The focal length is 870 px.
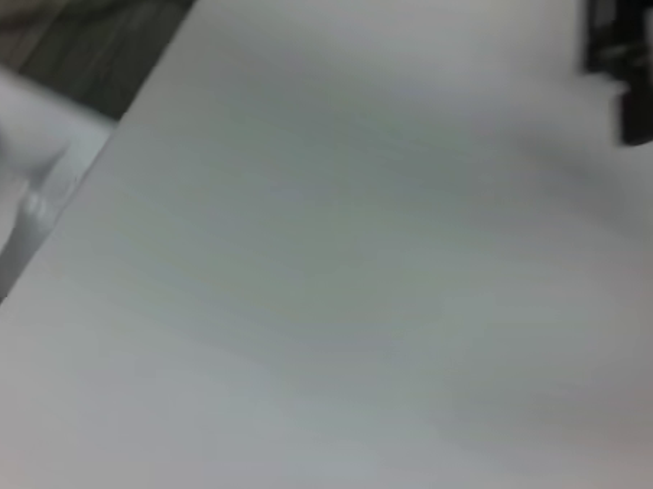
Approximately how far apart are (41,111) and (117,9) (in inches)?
16.19

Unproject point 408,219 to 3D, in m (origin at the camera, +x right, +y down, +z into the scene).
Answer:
(0.034, -0.010, 0.372)

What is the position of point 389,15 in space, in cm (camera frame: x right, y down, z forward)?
(2.9, -10.6, 41.0)

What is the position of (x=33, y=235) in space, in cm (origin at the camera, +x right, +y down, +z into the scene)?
(-29.5, -0.9, 87.4)

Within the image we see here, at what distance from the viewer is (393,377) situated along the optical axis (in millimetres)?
345

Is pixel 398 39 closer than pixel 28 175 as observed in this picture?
Yes

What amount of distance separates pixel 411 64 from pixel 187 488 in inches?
8.24

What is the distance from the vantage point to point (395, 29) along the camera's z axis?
1.335 ft

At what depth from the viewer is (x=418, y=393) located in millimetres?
343

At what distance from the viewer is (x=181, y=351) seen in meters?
0.345

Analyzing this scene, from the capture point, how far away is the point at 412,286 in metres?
0.361

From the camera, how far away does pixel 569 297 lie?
0.362 meters

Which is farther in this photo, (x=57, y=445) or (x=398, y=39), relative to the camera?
(x=398, y=39)

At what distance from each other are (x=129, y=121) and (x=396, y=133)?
0.384 ft

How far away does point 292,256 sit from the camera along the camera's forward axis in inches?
14.29

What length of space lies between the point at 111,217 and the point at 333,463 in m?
0.137

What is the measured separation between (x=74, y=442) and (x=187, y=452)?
4.3 cm

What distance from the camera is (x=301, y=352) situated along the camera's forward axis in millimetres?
348

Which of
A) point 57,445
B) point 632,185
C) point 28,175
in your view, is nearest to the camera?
point 57,445

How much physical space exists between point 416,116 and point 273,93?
64mm

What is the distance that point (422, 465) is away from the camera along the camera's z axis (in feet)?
1.094

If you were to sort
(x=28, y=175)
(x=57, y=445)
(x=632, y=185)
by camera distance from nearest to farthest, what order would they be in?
(x=57, y=445)
(x=632, y=185)
(x=28, y=175)

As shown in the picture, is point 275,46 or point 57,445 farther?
point 275,46
